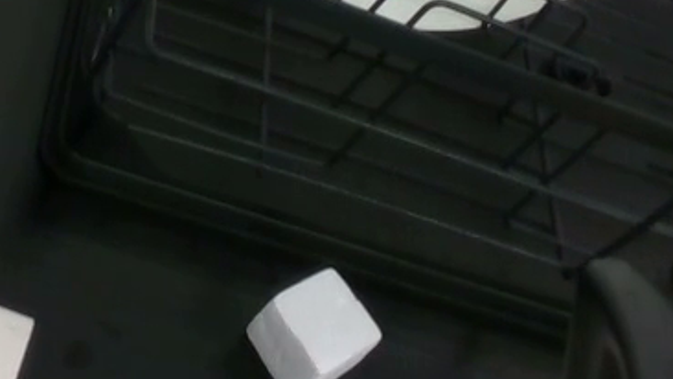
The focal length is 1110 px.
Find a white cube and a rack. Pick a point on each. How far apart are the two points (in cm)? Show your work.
White cube: pixel (313, 332), depth ≈ 42.9 cm
Rack: pixel (467, 166), depth ≈ 51.6 cm
Offset in the image plane ≈ 9.6 cm
Depth offset = 51.6 - 42.9 = 8.7 cm
Total distance = √(offset in the image plane² + depth offset²) = √(9.6² + 8.7²) = 13.0 cm
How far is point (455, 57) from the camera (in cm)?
39.2
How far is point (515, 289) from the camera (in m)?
0.504
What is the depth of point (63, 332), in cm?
41.4
